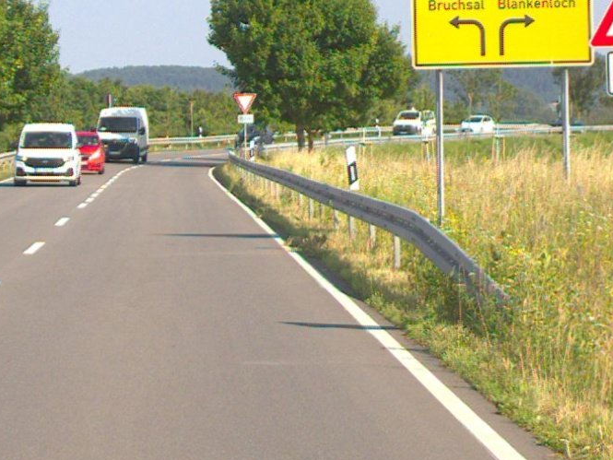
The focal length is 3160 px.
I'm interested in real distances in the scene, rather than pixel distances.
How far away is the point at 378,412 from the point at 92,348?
16.7ft

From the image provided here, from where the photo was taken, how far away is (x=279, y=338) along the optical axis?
23.3 meters

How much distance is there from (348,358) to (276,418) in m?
4.36

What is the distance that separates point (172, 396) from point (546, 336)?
2.67 meters

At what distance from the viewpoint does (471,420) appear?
1678 cm

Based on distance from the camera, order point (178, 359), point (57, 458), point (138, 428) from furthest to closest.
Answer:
1. point (178, 359)
2. point (138, 428)
3. point (57, 458)

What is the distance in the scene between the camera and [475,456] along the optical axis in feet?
49.1

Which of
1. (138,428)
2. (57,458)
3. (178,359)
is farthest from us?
(178,359)

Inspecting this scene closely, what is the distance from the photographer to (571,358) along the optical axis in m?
18.4

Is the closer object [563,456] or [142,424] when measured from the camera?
[563,456]

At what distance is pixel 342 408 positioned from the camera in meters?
17.5

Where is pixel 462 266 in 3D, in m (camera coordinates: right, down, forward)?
(1.35, 0.31, 27.47)

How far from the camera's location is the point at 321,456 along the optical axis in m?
15.0

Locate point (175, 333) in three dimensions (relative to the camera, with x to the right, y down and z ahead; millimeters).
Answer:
(-990, 777, 23842)

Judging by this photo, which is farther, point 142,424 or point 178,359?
point 178,359

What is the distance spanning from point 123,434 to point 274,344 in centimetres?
680

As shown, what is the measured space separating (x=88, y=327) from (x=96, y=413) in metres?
7.22

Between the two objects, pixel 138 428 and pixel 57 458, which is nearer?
pixel 57 458

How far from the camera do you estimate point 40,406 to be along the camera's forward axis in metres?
17.6

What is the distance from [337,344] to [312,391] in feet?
13.2

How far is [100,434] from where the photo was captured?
52.1 feet

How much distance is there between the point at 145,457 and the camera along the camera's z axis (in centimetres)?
1490

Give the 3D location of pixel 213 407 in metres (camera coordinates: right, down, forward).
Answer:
(-0.52, 0.98, 17.57)
